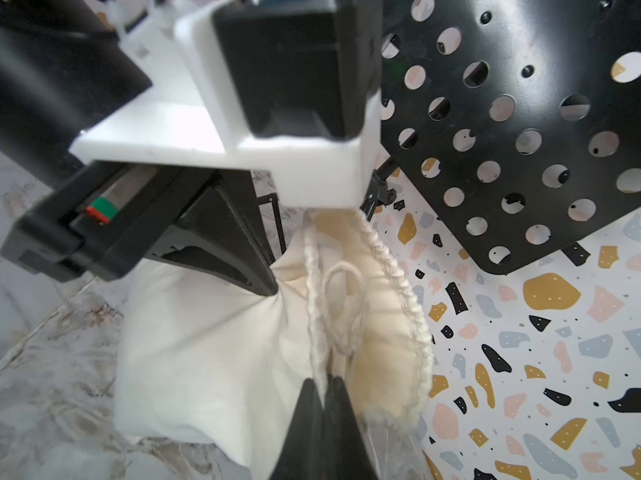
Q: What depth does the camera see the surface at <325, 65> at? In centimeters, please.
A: Roughly 5.0 cm
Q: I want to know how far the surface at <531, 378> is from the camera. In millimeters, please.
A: Roughly 415 mm
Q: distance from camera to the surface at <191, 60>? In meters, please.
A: Roughly 0.054 m
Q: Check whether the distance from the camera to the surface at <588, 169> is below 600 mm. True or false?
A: True
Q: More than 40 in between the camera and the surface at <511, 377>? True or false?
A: False
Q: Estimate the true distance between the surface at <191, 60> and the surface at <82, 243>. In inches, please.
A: Roughly 2.3 in
